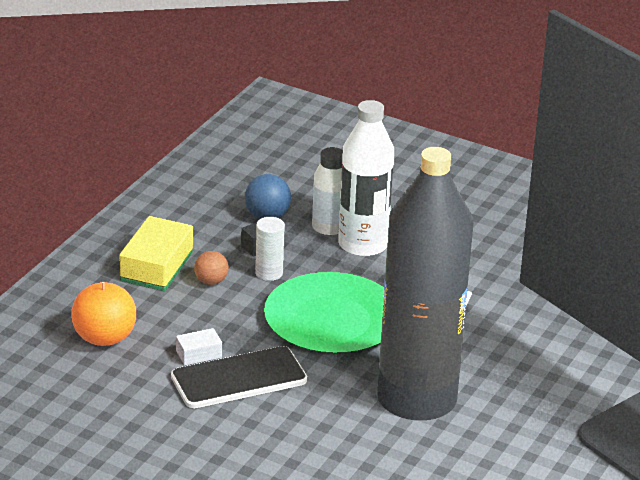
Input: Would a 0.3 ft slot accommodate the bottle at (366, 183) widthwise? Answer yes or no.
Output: yes
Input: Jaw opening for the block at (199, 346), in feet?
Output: 0.1
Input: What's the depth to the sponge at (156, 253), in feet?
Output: 8.4
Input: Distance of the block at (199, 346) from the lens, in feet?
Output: 8.0
